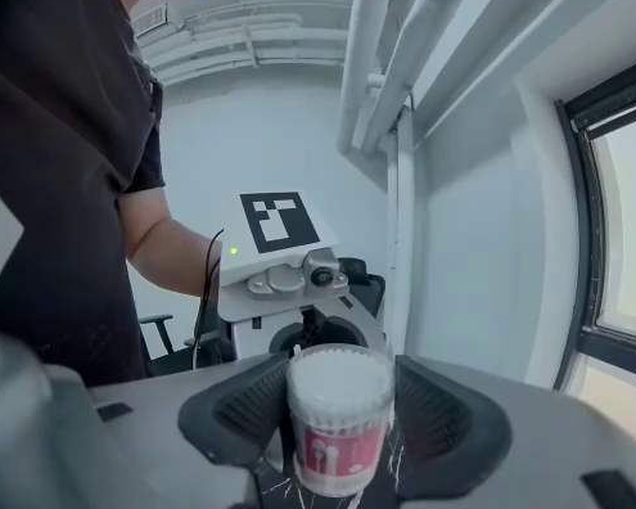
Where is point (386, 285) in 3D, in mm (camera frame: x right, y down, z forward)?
(423, 198, 1154)

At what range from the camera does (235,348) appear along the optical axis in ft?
0.37

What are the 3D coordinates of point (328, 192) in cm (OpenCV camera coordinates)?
(7.1, -46.6, 141.9)

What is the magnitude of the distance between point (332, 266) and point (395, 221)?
101.3 centimetres

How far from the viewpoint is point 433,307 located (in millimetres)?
936

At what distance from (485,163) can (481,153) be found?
0.180 feet

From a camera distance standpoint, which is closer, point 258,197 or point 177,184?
point 258,197

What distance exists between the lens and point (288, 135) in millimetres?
1423

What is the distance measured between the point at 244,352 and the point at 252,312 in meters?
0.03

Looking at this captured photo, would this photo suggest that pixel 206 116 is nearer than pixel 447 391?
No

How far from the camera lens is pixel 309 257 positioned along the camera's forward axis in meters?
0.14

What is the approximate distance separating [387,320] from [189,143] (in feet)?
6.84

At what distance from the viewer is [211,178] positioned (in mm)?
1441

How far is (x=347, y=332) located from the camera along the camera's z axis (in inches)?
5.57

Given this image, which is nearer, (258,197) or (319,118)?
(258,197)

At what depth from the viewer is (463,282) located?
27.84 inches

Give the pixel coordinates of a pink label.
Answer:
(332, 445)

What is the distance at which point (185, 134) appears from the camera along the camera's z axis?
1.44 m
